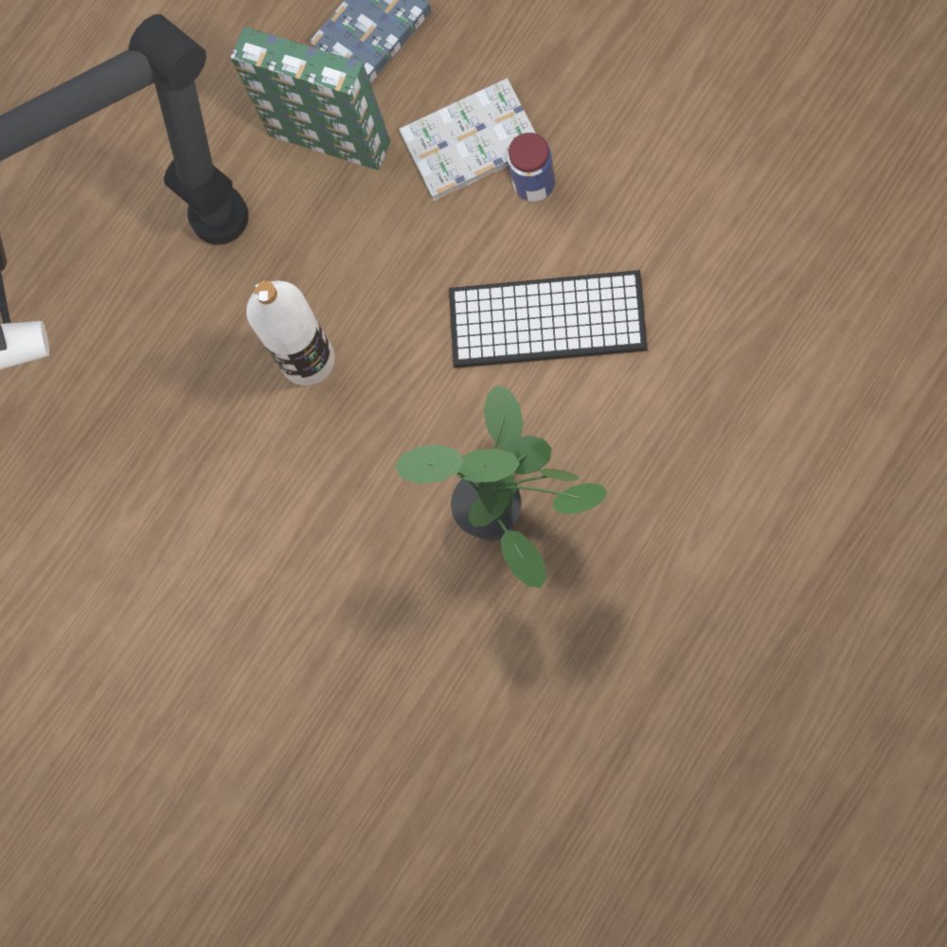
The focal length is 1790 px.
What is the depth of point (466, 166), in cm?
285.8
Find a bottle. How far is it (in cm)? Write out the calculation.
Position in the image: (290, 331)
Edge pixels: (266, 347), (314, 315)
Size in the image = √((314 - 266)² + (347 - 315)²) = 58 px
Real size ≈ 8.5 cm
Distance from the camera = focal length × real size / size in the image = 1790 × 8.5 / 58 = 262.3 cm
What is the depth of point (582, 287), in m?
2.788
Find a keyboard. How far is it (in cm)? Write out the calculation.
Position in the image: (547, 319)
Edge pixels: (452, 327), (643, 310)
Size in the image = √((643 - 452)² + (327 - 310)²) = 192 px
Real size ≈ 29.9 cm
Distance from the camera = focal length × real size / size in the image = 1790 × 29.9 / 192 = 278.8 cm
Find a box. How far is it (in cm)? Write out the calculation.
Position in the image: (312, 98)
Edge pixels: (238, 75), (383, 120)
Size in the image = √((383 - 238)² + (120 - 75)²) = 152 px
Real size ≈ 23.5 cm
Distance from the camera = focal length × real size / size in the image = 1790 × 23.5 / 152 = 276.7 cm
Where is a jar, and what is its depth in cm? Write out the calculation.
Position in the image: (531, 167)
Edge pixels: (510, 170), (552, 163)
Size in the image = √((552 - 510)² + (170 - 163)²) = 43 px
Real size ≈ 6.6 cm
Distance from the camera = focal length × real size / size in the image = 1790 × 6.6 / 43 = 274.7 cm
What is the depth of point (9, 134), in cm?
247.5
